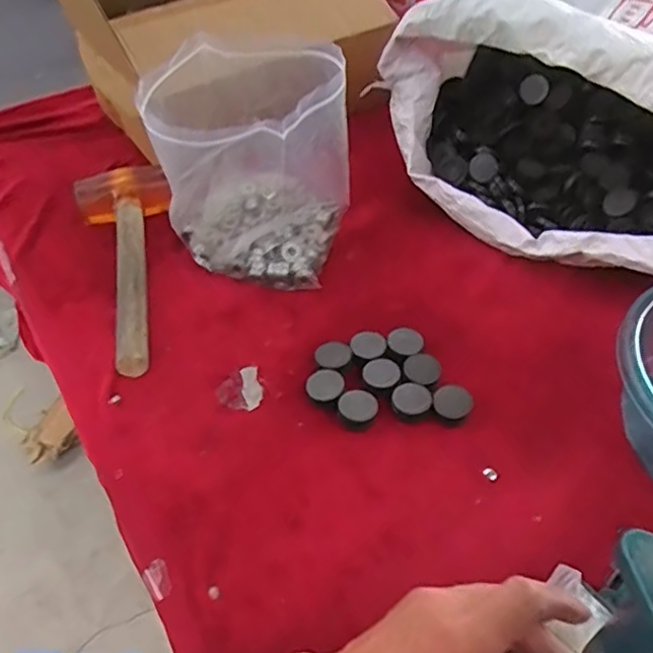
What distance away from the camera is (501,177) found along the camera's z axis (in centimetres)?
67.2

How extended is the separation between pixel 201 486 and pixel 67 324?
0.783 feet

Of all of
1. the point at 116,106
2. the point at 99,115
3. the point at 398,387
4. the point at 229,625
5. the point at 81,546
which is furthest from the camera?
the point at 81,546

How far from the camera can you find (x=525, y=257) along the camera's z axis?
2.119ft

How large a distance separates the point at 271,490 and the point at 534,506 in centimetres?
20.3

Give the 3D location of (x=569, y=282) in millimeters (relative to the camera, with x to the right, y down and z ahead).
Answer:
(256, -47, 639)

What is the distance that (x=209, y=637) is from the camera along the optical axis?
1.319 ft

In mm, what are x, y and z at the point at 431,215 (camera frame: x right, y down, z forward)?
(119, -126, 688)

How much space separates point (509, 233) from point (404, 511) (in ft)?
1.09

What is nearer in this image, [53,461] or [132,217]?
[132,217]

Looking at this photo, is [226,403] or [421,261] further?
[421,261]

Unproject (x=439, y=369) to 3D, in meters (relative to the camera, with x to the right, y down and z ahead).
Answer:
(0.100, 0.038, 0.537)

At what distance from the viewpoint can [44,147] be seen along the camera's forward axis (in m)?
0.87

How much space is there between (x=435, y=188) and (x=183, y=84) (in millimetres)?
289

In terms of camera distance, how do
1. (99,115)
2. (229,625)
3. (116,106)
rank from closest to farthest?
(229,625) → (116,106) → (99,115)

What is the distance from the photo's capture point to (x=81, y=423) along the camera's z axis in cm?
51.6

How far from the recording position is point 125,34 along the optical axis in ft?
2.34

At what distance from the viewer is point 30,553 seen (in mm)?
1217

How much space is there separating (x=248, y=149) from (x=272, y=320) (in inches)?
6.47

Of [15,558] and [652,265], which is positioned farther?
[15,558]

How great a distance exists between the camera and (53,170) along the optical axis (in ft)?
2.59

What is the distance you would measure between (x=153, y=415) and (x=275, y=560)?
0.17 metres

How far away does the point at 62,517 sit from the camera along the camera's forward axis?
1.25 meters
